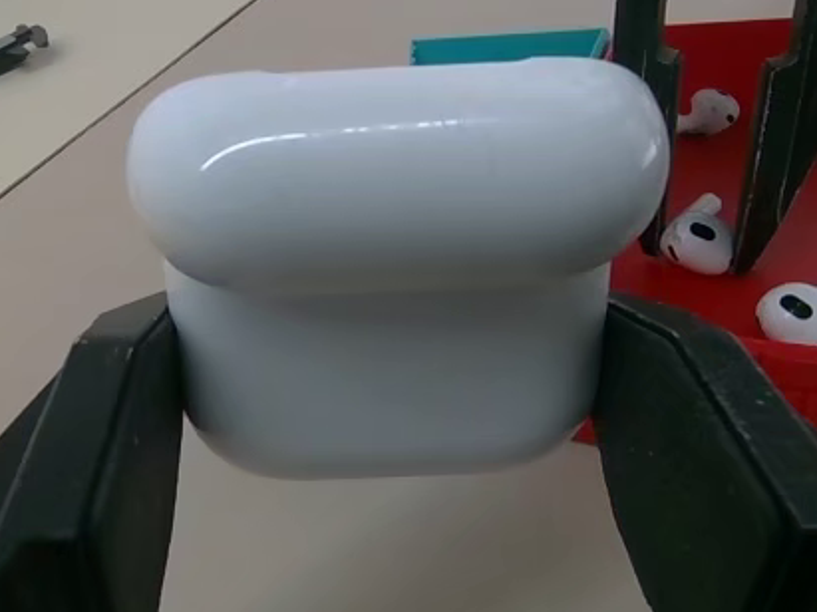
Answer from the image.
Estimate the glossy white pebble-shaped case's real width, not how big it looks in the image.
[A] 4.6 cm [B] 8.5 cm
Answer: A
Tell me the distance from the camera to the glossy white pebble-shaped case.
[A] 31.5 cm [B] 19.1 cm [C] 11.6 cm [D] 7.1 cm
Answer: D
